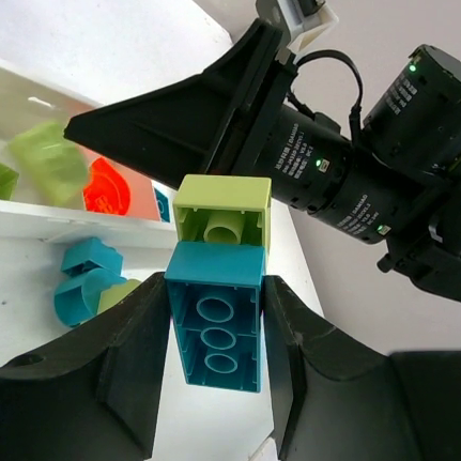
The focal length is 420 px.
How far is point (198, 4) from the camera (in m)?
0.799
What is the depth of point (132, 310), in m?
0.105
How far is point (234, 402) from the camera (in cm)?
45.3
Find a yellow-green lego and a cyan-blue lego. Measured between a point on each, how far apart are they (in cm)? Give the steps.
Yellow-green lego: pixel (217, 209), depth ≈ 14.0 cm
Cyan-blue lego: pixel (214, 279), depth ≈ 13.5 cm
Offset across the image ≈ 2.3 cm
Depth offset = 14.0 - 13.5 = 0.5 cm
Distance = √(offset across the image² + depth offset²) = √(2.3² + 0.5²) = 2.4 cm
